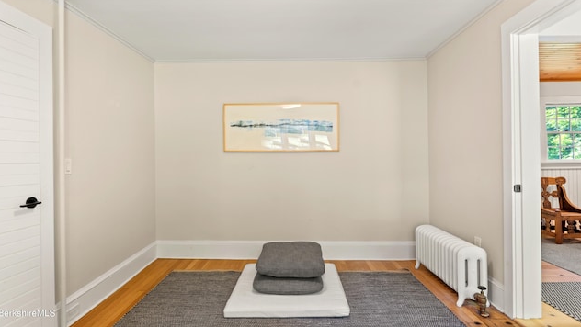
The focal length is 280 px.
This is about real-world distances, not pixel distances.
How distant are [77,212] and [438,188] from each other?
11.7 feet

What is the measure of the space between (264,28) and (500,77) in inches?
80.1

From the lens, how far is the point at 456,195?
2.89m

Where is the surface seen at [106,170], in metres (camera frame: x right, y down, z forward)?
(-1.72, 0.06, 2.64)

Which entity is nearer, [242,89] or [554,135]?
[242,89]

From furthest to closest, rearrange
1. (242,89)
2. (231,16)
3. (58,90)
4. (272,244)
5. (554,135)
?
(554,135), (242,89), (272,244), (231,16), (58,90)

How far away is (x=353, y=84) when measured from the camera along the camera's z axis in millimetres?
3503

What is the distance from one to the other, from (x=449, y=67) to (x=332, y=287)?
2.52 metres

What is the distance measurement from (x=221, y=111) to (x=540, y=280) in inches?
135

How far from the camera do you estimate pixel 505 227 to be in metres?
2.18

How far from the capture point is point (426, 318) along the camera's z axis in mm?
2182

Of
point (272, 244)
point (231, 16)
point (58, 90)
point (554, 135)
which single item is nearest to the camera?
point (58, 90)

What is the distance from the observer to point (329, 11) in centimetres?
237

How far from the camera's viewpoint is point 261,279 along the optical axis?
250 cm

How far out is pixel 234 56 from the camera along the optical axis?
11.1 ft

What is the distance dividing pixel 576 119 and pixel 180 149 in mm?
6643

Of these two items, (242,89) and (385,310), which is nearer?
(385,310)

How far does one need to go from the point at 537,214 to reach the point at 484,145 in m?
0.66

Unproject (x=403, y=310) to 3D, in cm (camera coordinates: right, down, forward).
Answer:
(91, 119, 229)

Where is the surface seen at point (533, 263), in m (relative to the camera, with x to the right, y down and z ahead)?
(1.81, 0.74, 2.11)

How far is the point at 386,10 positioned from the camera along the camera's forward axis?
2.36m

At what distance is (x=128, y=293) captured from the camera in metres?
2.65

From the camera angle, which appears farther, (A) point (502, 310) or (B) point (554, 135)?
(B) point (554, 135)
